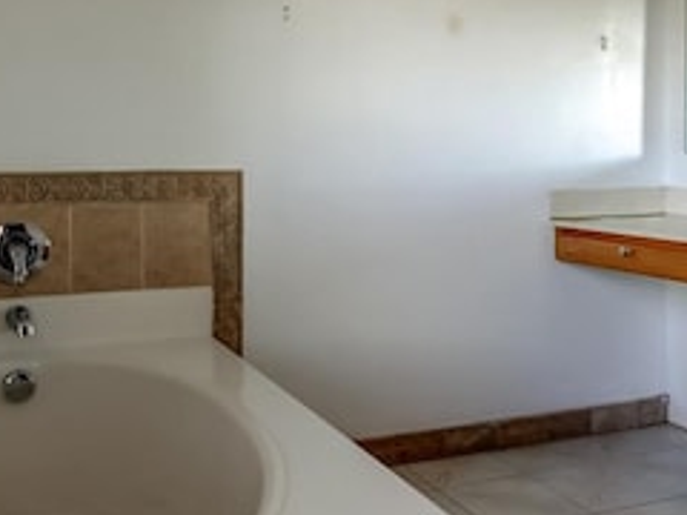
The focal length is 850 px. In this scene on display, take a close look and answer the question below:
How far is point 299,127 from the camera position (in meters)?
2.67

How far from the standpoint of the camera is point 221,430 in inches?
77.3

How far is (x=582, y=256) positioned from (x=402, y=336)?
71 centimetres

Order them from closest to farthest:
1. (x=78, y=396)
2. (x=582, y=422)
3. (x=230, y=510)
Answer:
(x=230, y=510), (x=78, y=396), (x=582, y=422)

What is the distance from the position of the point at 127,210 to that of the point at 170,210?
0.41 ft

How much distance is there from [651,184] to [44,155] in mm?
2247

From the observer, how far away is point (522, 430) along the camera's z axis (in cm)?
319

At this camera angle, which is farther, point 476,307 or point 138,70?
point 476,307

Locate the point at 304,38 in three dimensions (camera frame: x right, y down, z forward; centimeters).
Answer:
(-12, -70, 263)

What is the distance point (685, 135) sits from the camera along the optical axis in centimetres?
326

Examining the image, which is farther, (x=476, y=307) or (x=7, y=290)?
(x=476, y=307)

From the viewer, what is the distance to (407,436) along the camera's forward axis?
300cm

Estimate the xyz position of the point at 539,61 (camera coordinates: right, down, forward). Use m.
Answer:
(0.71, -0.72, 3.03)

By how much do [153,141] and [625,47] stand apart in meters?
1.84

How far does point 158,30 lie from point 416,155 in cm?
95

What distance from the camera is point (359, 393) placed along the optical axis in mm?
2896

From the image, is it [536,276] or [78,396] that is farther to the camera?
[536,276]

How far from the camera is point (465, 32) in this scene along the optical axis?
2.88 metres

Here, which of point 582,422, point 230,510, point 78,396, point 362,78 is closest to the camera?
point 230,510

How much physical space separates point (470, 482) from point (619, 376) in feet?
2.79

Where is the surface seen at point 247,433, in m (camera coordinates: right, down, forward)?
(-0.20, 0.35, 1.83)

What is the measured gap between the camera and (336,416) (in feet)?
9.42

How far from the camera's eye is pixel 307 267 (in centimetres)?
276
